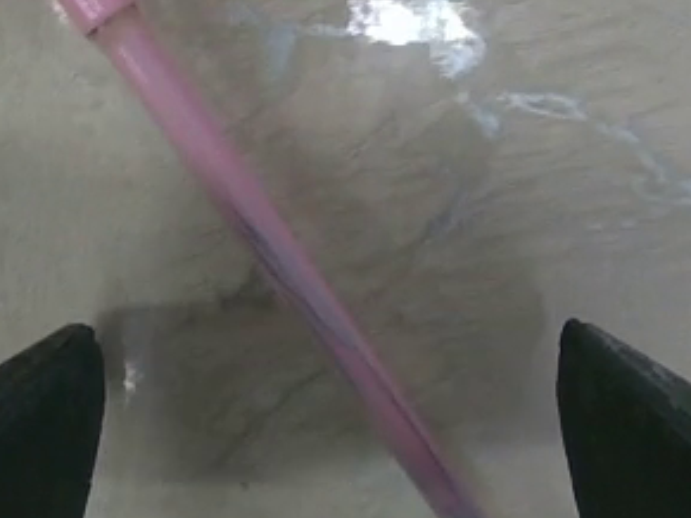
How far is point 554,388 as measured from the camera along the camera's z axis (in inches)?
6.47

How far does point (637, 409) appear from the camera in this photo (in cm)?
10.9

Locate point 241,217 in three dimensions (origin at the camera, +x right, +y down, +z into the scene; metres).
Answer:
(-0.016, -0.007, 0.147)

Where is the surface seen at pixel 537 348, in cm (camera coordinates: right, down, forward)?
(3.3, 1.5, 16.2)

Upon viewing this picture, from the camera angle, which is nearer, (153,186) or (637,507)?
(637,507)

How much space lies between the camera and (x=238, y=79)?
0.474 feet

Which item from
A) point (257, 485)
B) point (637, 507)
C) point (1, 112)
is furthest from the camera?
point (257, 485)

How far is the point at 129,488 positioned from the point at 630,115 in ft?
0.34

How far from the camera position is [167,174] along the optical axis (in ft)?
0.48

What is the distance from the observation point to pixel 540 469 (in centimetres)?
16.8

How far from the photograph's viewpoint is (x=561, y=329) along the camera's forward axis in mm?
162

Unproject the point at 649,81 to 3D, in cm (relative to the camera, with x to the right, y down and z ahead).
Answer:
(5.0, -2.9, 15.2)

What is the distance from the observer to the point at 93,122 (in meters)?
0.14

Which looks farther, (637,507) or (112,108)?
(112,108)

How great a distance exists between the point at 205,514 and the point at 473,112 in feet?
0.27

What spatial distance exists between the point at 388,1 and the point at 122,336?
0.07 metres

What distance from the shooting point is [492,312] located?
15.9 centimetres

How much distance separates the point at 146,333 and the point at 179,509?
33mm

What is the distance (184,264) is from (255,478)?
0.04 metres

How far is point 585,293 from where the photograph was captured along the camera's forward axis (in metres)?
0.16

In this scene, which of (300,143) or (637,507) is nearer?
(637,507)

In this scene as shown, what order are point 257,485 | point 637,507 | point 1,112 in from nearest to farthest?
point 637,507
point 1,112
point 257,485

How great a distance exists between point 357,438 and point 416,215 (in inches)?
1.59
